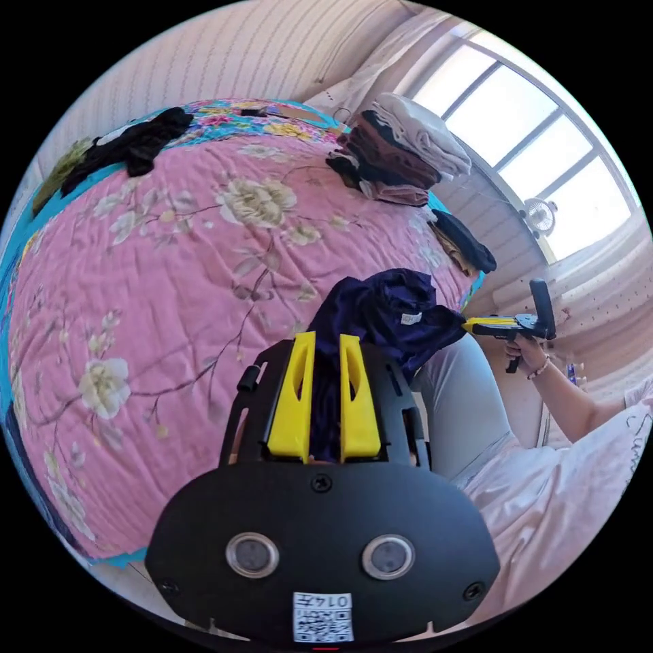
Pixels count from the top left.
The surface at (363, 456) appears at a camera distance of 2.4 in.
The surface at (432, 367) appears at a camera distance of 19.6 in.
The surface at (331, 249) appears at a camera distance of 14.8 in.
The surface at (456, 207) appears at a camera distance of 47.4 in.
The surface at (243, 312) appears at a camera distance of 10.7 in.
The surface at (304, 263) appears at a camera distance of 13.4 in.
